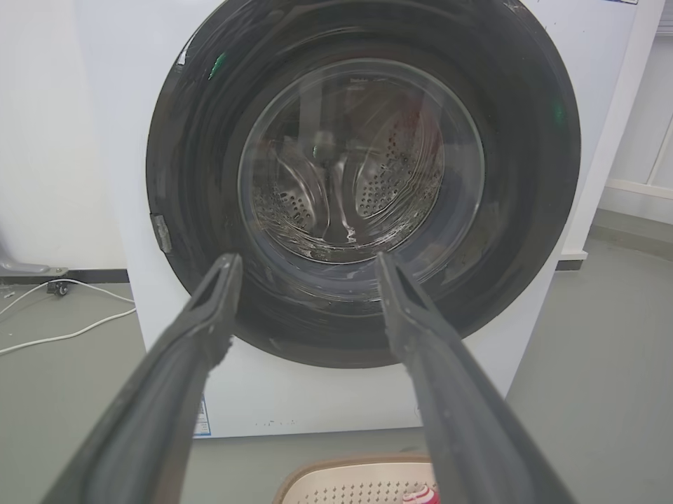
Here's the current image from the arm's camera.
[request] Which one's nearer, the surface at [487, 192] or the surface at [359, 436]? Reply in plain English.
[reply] The surface at [487, 192], I think.
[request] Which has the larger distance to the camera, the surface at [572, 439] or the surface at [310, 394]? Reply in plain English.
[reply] The surface at [572, 439] is the more distant one.
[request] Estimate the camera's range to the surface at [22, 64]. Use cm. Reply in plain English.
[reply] It's 75.8 centimeters away.
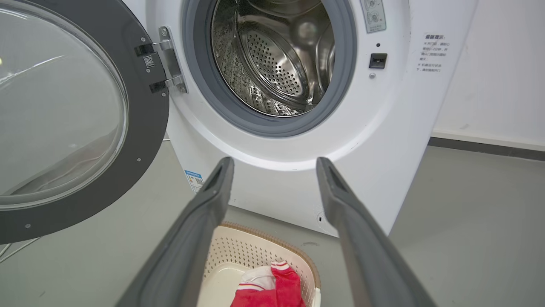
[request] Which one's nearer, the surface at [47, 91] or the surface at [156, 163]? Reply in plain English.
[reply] The surface at [47, 91], I think.
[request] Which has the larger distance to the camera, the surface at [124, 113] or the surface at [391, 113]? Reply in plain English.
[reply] The surface at [124, 113] is the more distant one.
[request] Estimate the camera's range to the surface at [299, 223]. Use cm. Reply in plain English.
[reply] It's 60.1 centimeters away.
